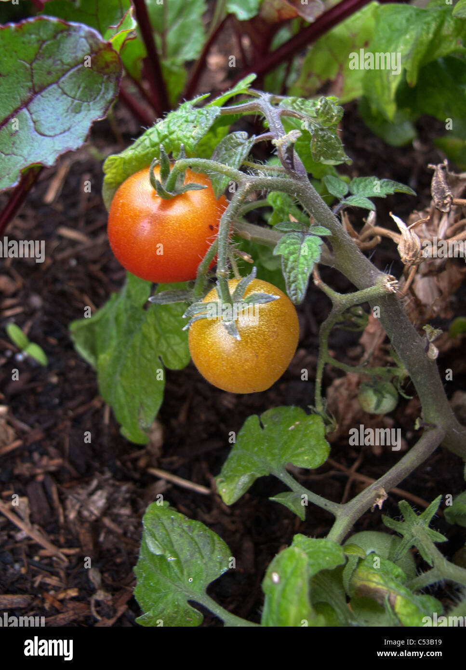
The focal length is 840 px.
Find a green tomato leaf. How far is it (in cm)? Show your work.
Position in the image: (134, 353)
Opposite edges: (132, 440), (134, 276)
Size in the image = √((134 − 132)² + (440 − 276)²) = 164 px
True size ≈ 5.4 cm
Depth = focal length × true size / size in the image = 840 × 5.4 / 164 = 27.7 cm
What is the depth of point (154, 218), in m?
0.22
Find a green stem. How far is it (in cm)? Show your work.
Position in the image: (333, 319)
Opposite edges: (315, 407), (383, 275)
Size in the image = √((383 − 315)² + (407 − 275)²) = 148 px
True size ≈ 3.9 cm
Depth = focal length × true size / size in the image = 840 × 3.9 / 148 = 22.1 cm
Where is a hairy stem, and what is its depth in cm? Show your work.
Position in the image: (384, 483)
Opposite edges: (326, 538), (443, 429)
Size in the image = √((443 − 326)² + (538 − 429)²) = 160 px
True size ≈ 4.4 cm
Depth = focal length × true size / size in the image = 840 × 4.4 / 160 = 23.1 cm
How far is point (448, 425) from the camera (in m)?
0.24
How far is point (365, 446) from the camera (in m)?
0.28
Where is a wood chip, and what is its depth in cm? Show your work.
Position in the image: (179, 481)
Opposite edges: (147, 468), (211, 493)
Size in the image = √((211 − 147)² + (493 − 468)²) = 69 px
True size ≈ 2.4 cm
Depth = focal length × true size / size in the image = 840 × 2.4 / 69 = 29.2 cm
